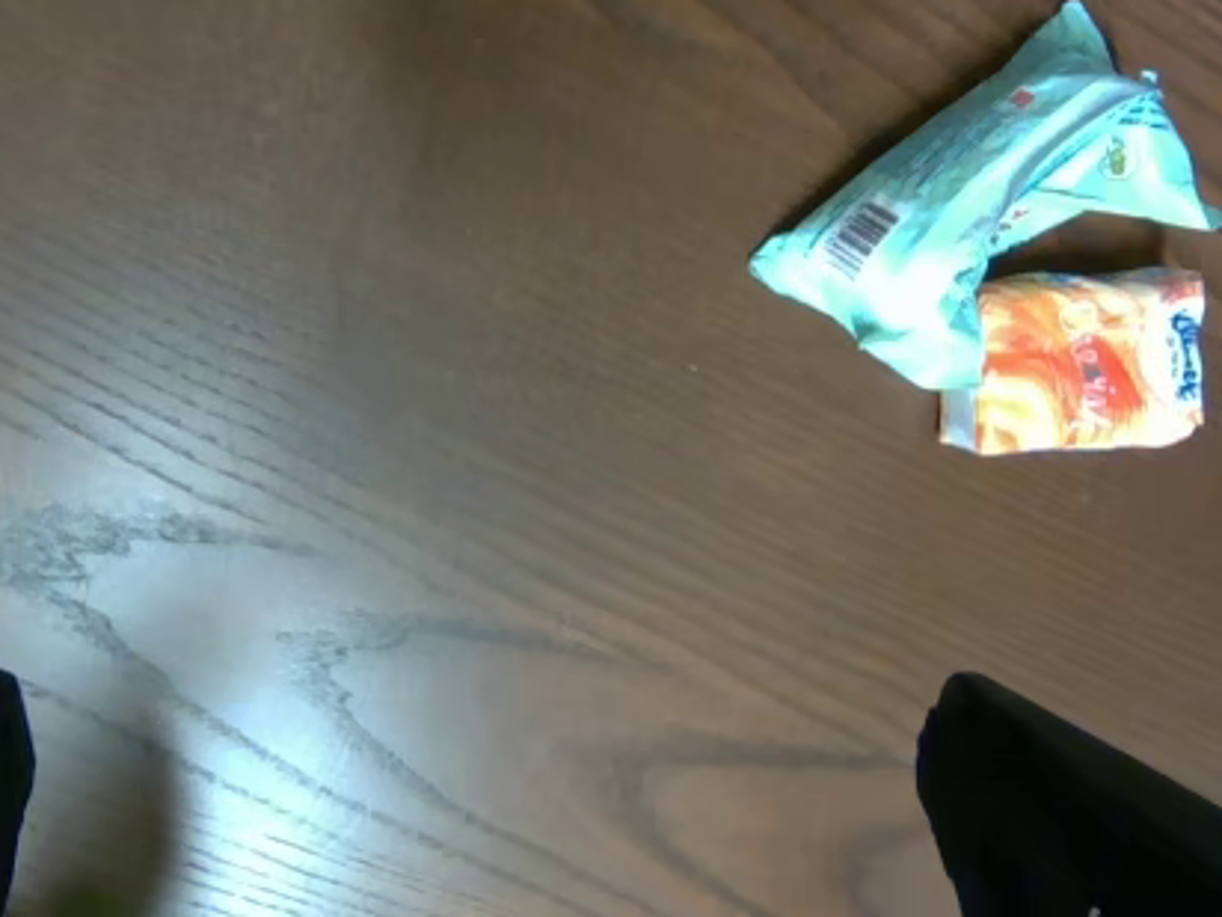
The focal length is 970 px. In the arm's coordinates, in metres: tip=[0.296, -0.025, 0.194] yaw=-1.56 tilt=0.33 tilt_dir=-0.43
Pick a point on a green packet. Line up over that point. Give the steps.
Green packet: pixel (1054, 146)
Spot straight below the gripper: (372, 393)
Error right in the picture ≈ 0.183 m
Error up in the picture ≈ 0.074 m
Picture right, in the arm's axes = (cos(yaw), sin(yaw)) = (cos(-1.56), sin(-1.56)) = (0.011, -1.000)
Picture up, in the arm's axes = (-sin(yaw), cos(yaw)) = (1.000, 0.011)
Move = error right · picture right + error up · picture up = 0.183 · (0.011, -1.000) + 0.074 · (1.000, 0.011) = (0.076, -0.182) m
Goal = tip + move = (0.296, -0.025) + (0.076, -0.182) = (0.372, -0.207) m
Distance to move = √(0.076² + (-0.182)²) = 0.197 m
Lined up before the move (within 0.02 m)? 0.197 ≥ 0.02, so no
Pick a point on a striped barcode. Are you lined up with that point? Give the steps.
Striped barcode: pixel (870, 221)
Spot straight below the gripper: (372, 393)
Error right in the picture ≈ 0.142 m
Error up in the picture ≈ 0.053 m
Picture right, in the arm's axes = (cos(yaw), sin(yaw)) = (cos(-1.56), sin(-1.56)) = (0.011, -1.000)
Picture up, in the arm's axes = (-sin(yaw), cos(yaw)) = (1.000, 0.011)
Move = error right · picture right + error up · picture up = 0.142 · (0.011, -1.000) + 0.053 · (1.000, 0.011) = (0.055, -0.141) m
Goal = tip + move = (0.296, -0.025) + (0.055, -0.141) = (0.351, -0.166) m
Distance to move = √(0.055² + (-0.141)²) = 0.151 m
Lined up (within 0.02 m)? 0.151 ≥ 0.02, so no
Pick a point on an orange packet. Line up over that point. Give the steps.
Orange packet: pixel (1095, 351)
Spot straight below the gripper: (372, 393)
Error right in the picture ≈ 0.216 m
Error up in the picture ≈ 0.016 m
Picture right, in the arm's axes = (cos(yaw), sin(yaw)) = (cos(-1.56), sin(-1.56)) = (0.011, -1.000)
Picture up, in the arm's axes = (-sin(yaw), cos(yaw)) = (1.000, 0.011)
Move = error right · picture right + error up · picture up = 0.216 · (0.011, -1.000) + 0.016 · (1.000, 0.011) = (0.018, -0.216) m
Goal = tip + move = (0.296, -0.025) + (0.018, -0.216) = (0.314, -0.241) m
Distance to move = √(0.018² + (-0.216)²) = 0.217 m
Lined up before the move (within 0.02 m)? 0.217 ≥ 0.02, so no
